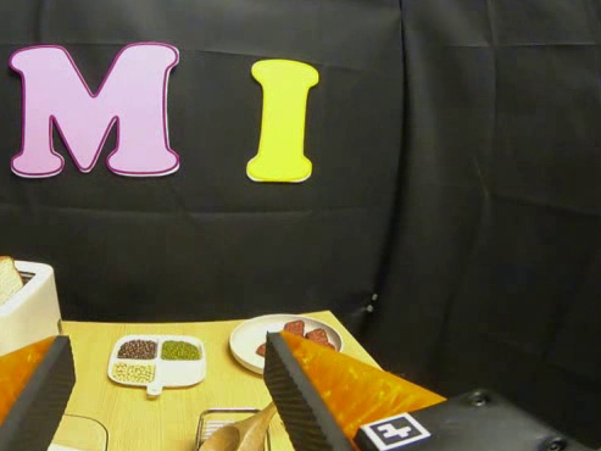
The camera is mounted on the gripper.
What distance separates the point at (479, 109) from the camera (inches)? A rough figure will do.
36 in
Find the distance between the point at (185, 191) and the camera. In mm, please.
827 mm
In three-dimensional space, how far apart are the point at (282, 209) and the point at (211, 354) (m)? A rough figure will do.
0.44 m
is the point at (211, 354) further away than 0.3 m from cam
Yes
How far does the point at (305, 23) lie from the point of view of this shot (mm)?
884 mm
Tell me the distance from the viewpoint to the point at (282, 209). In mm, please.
952 mm
